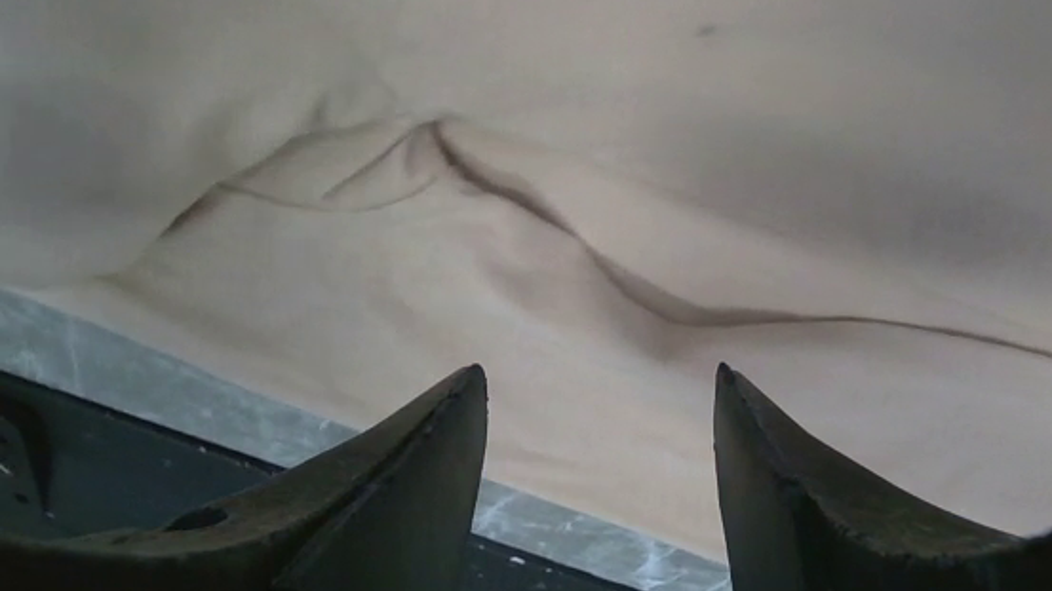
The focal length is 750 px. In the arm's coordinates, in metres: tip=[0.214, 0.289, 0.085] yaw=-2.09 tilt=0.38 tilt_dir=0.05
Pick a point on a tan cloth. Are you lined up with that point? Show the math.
Tan cloth: pixel (847, 118)
Spot straight below the gripper: (660, 228)
Error right in the picture ≈ 0.045 m
Error up in the picture ≈ 0.035 m
Picture right, in the arm's axes = (cos(yaw), sin(yaw)) = (cos(-2.09), sin(-2.09)) = (-0.496, -0.868)
Picture up, in the arm's axes = (-sin(yaw), cos(yaw)) = (0.868, -0.496)
Move = error right × picture right + error up × picture up = 0.045 × (-0.496, -0.868) + 0.035 × (0.868, -0.496) = (0.008, -0.056) m
New position = tip + move = (0.214, 0.289) + (0.008, -0.056) = (0.222, 0.233) m
Distance to move = √(0.008² + (-0.056)²) = 0.057 m
Lined up (within 0.02 m)? 0.057 ≥ 0.02, so no
